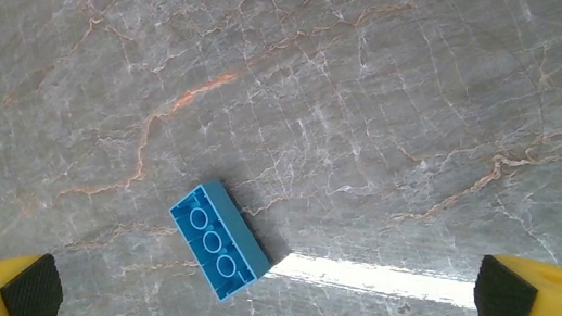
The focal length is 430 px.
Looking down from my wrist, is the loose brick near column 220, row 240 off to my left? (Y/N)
Y.
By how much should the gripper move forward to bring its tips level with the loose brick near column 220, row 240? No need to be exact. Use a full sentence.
To be level with the loose brick near column 220, row 240, the gripper must still advance 0.12 m.
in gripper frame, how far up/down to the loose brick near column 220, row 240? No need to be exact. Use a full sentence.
The TCP, moving up or down in the end effector's frame to center on the loose brick near column 220, row 240, needs to go 0.10 m down.
